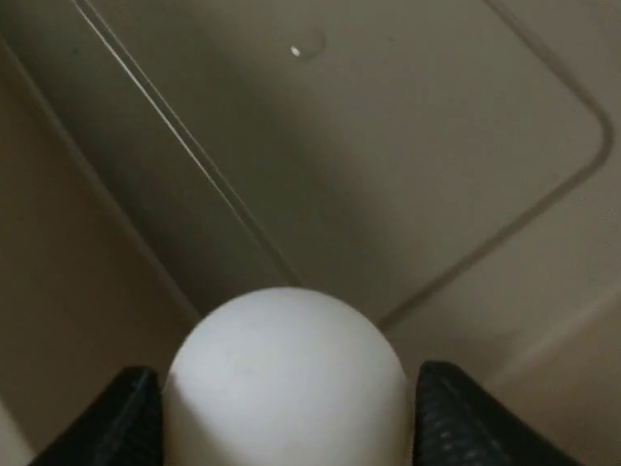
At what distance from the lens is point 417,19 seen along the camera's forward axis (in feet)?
0.779

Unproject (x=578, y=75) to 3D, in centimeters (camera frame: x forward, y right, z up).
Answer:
(22.5, 7.9, 4.7)

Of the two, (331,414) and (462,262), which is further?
(462,262)

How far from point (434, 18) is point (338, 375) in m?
0.161

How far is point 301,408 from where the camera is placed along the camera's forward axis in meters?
0.103

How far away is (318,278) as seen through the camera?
0.225 m

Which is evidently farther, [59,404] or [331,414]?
[59,404]

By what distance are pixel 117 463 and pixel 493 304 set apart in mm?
145

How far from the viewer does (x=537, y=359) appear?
0.209 m

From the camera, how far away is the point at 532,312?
0.213 metres

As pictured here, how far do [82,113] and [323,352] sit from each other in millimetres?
168

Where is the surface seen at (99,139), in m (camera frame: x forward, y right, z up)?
(0.243, -0.070, 0.031)

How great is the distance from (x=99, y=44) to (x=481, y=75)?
0.127m

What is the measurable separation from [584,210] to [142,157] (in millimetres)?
136

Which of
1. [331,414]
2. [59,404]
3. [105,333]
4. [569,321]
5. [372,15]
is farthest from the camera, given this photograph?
[372,15]

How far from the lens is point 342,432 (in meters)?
0.103

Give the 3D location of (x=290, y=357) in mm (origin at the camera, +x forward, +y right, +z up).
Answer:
(107, -3, -18)

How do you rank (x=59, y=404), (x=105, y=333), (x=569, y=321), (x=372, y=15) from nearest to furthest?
(x=59, y=404) < (x=105, y=333) < (x=569, y=321) < (x=372, y=15)

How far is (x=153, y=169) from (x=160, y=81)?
3.1 cm

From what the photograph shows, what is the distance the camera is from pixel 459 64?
0.761ft

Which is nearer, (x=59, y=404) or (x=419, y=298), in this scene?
(x=59, y=404)

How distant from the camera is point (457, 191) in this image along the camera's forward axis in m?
0.224

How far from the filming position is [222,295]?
0.226 meters
